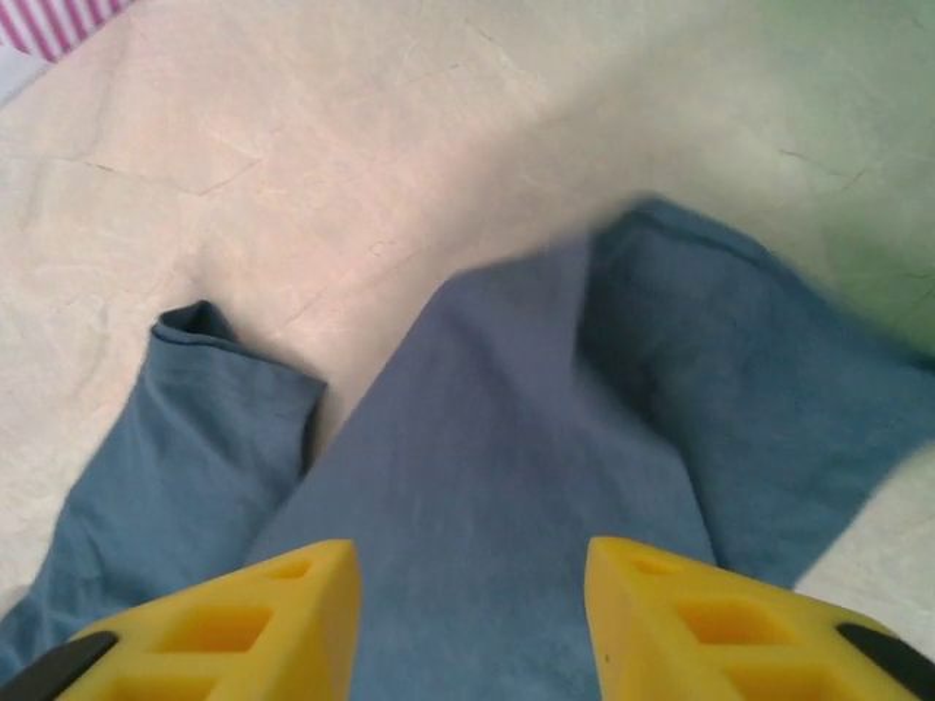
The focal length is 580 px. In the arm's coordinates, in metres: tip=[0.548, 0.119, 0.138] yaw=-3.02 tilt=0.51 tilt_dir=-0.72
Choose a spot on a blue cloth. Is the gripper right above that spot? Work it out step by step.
Blue cloth: at (640, 380)
Going straight down, the gripper lands at: (579, 431)
Gap right in the image ~ 0.019 m
Gap up in the image ~ 0.017 m
Image right, in the arm's axes = (cos(yaw), sin(yaw)) = (cos(-3.02), sin(-3.02)) = (-0.993, -0.121)
Image up, in the arm's axes = (-sin(yaw), cos(yaw)) = (0.121, -0.993)
Move = gap right * image right + gap up * image up = 0.019 * (-0.993, -0.121) + 0.017 * (0.121, -0.993) = (-0.017, -0.019) m
Target = tip + move = (0.548, 0.119) + (-0.017, -0.019) = (0.531, 0.100) m
Distance to move = sqrt((-0.017)**2 + (-0.019)**2) = 0.025 m
Lined up (within 0.02 m)? 0.025 >= 0.02, so no
